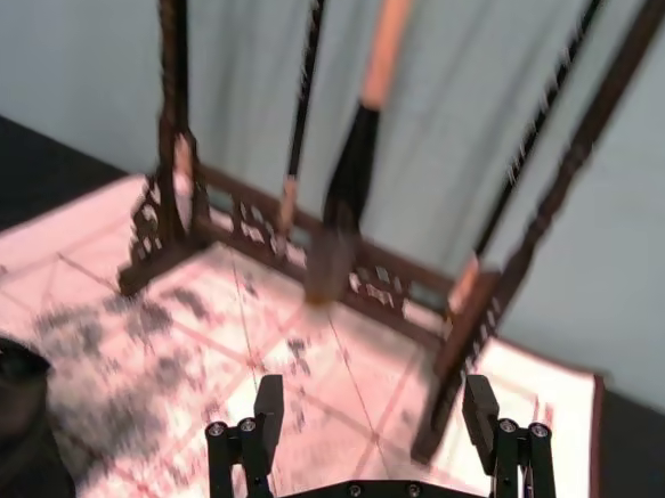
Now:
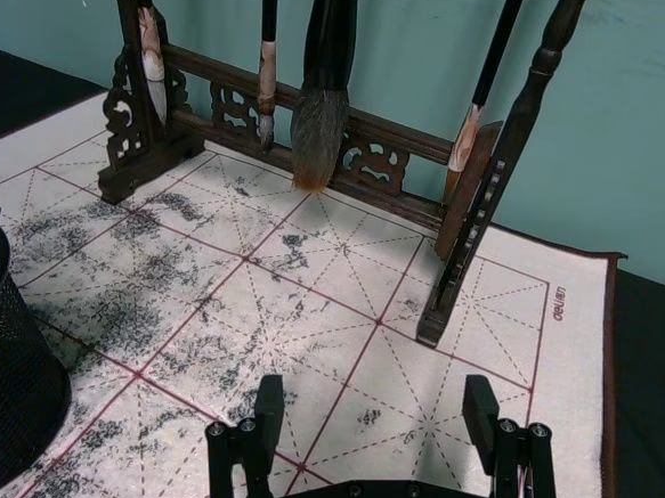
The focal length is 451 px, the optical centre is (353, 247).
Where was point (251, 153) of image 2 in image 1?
[264, 261]
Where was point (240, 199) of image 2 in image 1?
[248, 299]
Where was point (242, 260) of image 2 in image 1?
[248, 364]
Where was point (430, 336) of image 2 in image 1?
[424, 453]
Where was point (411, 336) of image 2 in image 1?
[405, 452]
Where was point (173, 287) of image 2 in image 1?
[181, 391]
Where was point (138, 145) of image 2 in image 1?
[159, 246]
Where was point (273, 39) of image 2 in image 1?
[295, 175]
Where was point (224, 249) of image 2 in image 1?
[231, 351]
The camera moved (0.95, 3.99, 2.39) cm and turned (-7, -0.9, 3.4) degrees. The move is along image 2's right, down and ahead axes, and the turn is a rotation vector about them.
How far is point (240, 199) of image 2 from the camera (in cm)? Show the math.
In image 1: (248, 299)
Lens distortion: small
Corrected for the turn = (248, 299) rotated by (7, 0.9, -3.4) degrees = (258, 249)
Shift in y = 249 − 199 = 50 px
Pixels from centre = 249 − 247 = 2 px
Depth = (focal length × move down − pixels from centre × move ahead) / shift = (451 × 3.99 − 2 × 2.39) / 50 = (1799.49 − 4.78) / 50 = 1794.71 / 50 = 35.9 cm
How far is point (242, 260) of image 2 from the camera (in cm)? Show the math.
In image 1: (248, 364)
Lens distortion: small
Corrected for the turn = (248, 364) rotated by (7, 0.9, -3.4) degrees = (263, 312)
Shift in y = 312 − 260 = 52 px
Pixels from centre = 312 − 247 = 65 px
Depth = (focal length × move down − pixels from centre × move ahead) / shift = (451 × 3.99 − 65 × 2.39) / 52 = (1799.49 − 155.35) / 52 = 1644.14 / 52 = 31.6 cm
